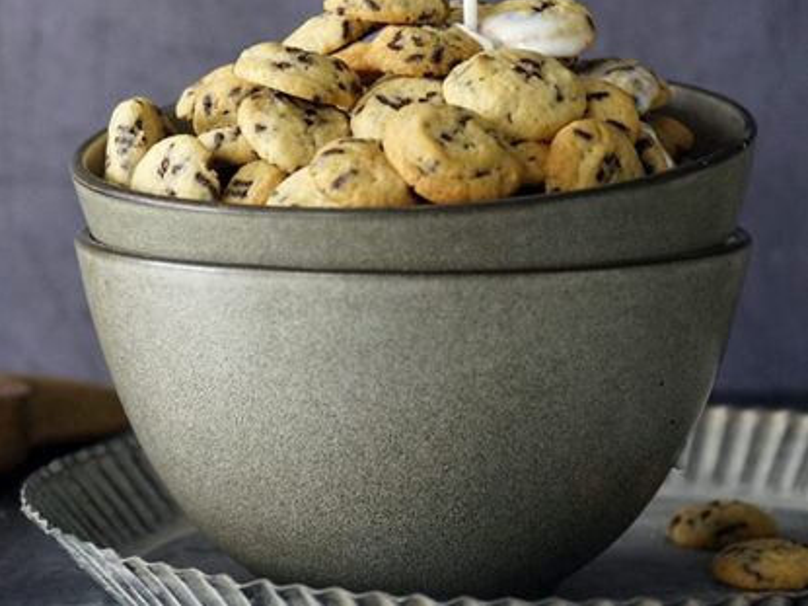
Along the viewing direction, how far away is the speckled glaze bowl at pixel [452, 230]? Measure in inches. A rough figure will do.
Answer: The depth of the speckled glaze bowl at pixel [452, 230] is 19 inches.
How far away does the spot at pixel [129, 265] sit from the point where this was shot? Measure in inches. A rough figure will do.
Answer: The spot at pixel [129, 265] has a depth from the camera of 20 inches.
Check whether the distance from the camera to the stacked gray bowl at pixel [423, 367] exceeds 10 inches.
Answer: Yes
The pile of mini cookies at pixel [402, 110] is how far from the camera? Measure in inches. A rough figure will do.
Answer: From the lens, the pile of mini cookies at pixel [402, 110] is about 20 inches away.
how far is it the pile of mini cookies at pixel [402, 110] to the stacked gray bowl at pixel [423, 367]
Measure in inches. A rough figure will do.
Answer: The segment joining the pile of mini cookies at pixel [402, 110] and the stacked gray bowl at pixel [423, 367] has a length of 2 inches.
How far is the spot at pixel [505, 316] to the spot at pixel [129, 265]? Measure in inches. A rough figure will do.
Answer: The straight-line distance between the spot at pixel [505, 316] and the spot at pixel [129, 265] is 3 inches.
